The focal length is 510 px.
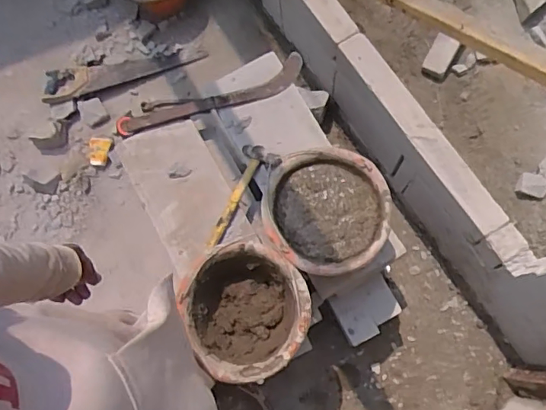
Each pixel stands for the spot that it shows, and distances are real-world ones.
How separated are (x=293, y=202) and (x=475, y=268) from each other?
60.6 cm

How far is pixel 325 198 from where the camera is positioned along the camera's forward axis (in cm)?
104.5

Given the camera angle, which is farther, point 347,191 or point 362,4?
point 362,4

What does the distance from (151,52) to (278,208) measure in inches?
35.73

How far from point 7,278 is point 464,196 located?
970 millimetres

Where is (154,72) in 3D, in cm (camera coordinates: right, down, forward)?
(-38.7, -43.1, 168.1)

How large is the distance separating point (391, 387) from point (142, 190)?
86.5 centimetres

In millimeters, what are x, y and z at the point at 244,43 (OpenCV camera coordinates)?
(-94, -541, 1712)

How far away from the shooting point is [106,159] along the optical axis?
1602mm

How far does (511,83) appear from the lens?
1.640m

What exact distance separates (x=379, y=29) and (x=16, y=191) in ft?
4.198

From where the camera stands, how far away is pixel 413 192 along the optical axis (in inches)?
57.15

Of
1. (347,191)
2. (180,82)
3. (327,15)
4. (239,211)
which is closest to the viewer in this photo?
(347,191)

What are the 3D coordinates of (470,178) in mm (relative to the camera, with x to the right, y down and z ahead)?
(464, -62, 1183)

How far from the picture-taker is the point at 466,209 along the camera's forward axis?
1181mm

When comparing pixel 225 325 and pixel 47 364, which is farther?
pixel 225 325

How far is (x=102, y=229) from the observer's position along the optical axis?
1.582 m

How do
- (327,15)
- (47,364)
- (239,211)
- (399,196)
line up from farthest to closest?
1. (399,196)
2. (327,15)
3. (239,211)
4. (47,364)

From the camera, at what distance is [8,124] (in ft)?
5.416

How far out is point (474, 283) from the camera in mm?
1376

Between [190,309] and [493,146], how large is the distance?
1089mm

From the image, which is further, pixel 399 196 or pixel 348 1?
pixel 348 1

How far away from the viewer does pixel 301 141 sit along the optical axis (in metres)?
1.244
